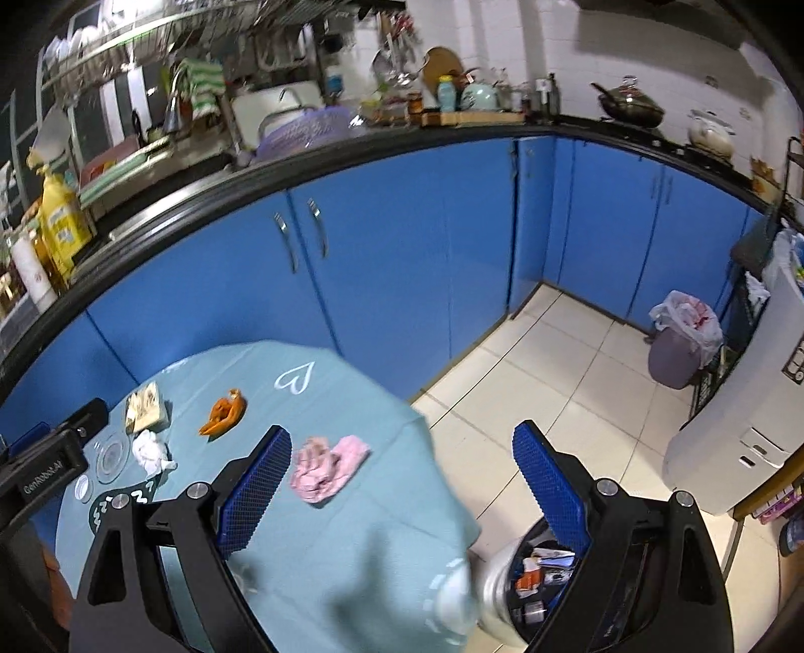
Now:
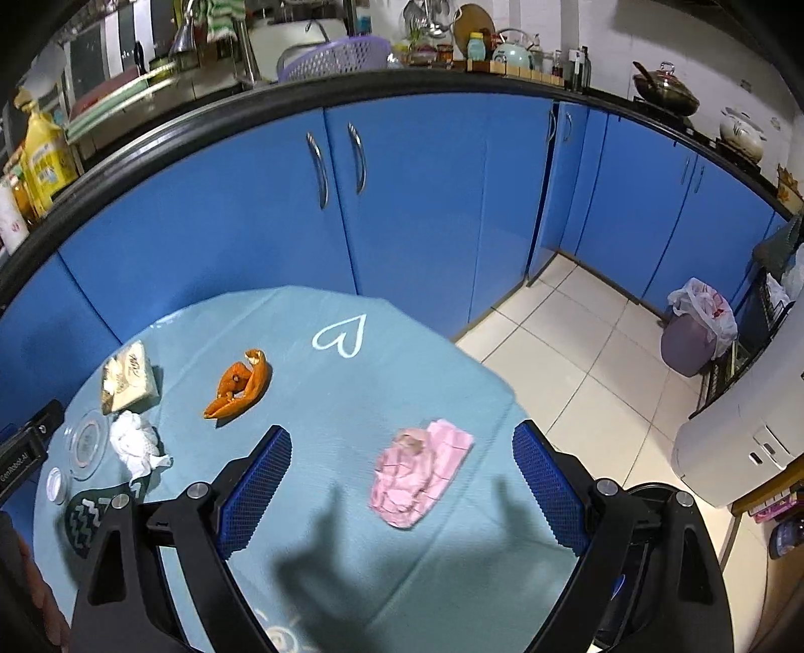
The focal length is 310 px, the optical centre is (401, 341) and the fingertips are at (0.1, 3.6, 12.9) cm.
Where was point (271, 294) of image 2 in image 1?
[249, 348]
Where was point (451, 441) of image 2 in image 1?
[354, 450]
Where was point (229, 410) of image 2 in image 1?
[217, 429]
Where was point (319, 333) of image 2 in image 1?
[280, 376]
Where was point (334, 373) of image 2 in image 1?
[288, 405]
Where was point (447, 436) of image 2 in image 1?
[351, 446]
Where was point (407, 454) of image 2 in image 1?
[314, 453]
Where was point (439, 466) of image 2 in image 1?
[343, 465]
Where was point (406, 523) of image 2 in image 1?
[314, 500]
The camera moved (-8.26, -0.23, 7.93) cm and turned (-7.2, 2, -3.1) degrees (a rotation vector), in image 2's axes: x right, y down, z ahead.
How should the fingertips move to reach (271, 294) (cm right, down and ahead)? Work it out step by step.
Match in image 1: (249, 348)
Lens distortion: too large to triangulate
Depth ≈ 29.5 cm
Right of the camera ≈ -13.4 cm
Down from the camera ≈ -4.8 cm
Offset = (right, down, depth) - fingertips = (-13.4, -4.8, 29.5) - (0.1, 3.6, 12.9) = (-13.5, -8.4, 16.6) cm
Between the fingers? no
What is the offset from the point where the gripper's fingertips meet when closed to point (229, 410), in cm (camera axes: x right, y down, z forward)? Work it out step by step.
Match in image 1: (217, 429)
Lens distortion: too large to triangulate
Depth ≈ 19.5 cm
Right of the camera ≈ -12.4 cm
Down from the camera ≈ 4.9 cm
Offset = (right, down, depth) - fingertips = (-12.4, 4.9, 19.5) - (0.1, 3.6, 12.9) = (-12.5, 1.3, 6.6) cm
Between the fingers? no
